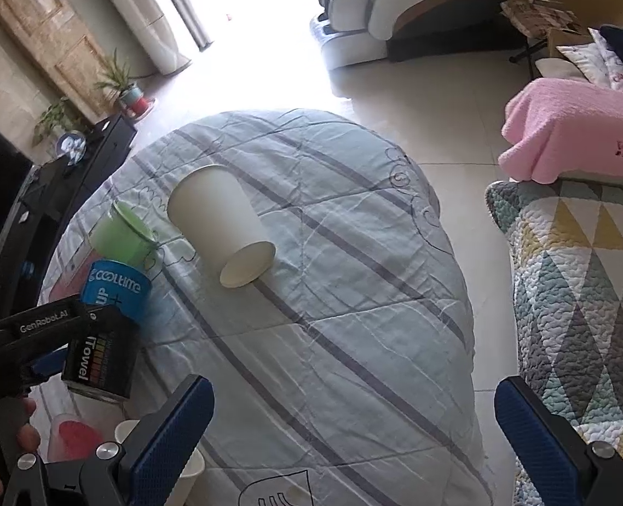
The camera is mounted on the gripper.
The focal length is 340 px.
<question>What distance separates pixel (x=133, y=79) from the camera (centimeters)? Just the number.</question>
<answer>203.0</answer>
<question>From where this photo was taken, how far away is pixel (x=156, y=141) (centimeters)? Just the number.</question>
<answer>44.2</answer>
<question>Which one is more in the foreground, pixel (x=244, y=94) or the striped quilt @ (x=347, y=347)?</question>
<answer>striped quilt @ (x=347, y=347)</answer>
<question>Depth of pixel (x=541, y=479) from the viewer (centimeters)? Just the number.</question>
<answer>5.9</answer>
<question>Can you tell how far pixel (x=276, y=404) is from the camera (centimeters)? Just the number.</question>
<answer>22.6</answer>
